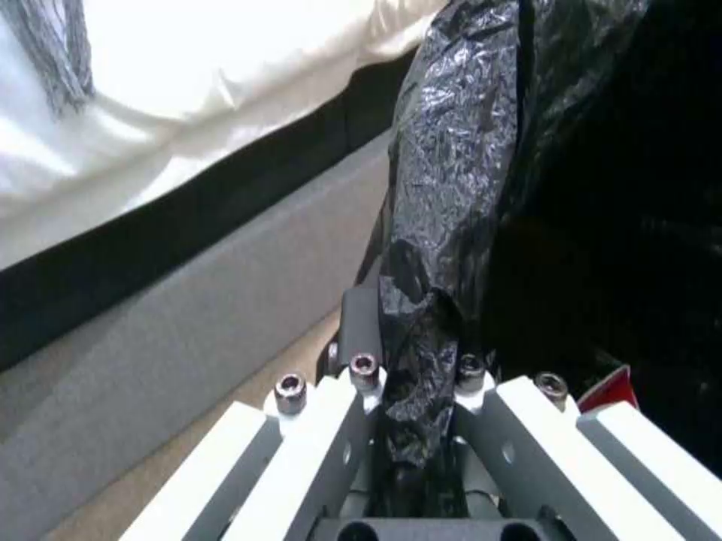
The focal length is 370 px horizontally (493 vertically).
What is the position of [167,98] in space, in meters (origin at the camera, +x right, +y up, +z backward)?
(-0.168, 0.115, -0.318)

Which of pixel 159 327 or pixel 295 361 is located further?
pixel 295 361

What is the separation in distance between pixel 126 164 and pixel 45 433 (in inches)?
9.38

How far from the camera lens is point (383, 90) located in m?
0.68

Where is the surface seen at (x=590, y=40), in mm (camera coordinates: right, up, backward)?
(75, 58, -119)

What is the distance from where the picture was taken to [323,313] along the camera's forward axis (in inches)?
25.00

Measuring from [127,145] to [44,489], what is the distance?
1.014 feet

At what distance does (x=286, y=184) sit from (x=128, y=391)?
0.28 m

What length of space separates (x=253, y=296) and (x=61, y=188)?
0.26 meters

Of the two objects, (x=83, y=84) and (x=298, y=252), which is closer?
(x=83, y=84)

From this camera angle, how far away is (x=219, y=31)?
349mm

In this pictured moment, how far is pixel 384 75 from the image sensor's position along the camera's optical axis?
673mm

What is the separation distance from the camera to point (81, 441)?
0.41 metres

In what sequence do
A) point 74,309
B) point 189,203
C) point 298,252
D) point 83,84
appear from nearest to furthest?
1. point 83,84
2. point 74,309
3. point 189,203
4. point 298,252

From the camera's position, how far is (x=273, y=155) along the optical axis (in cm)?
50.1

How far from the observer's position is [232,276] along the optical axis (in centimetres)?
48.3

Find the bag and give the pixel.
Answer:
(451, 173)

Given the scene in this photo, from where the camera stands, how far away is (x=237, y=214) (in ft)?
1.56
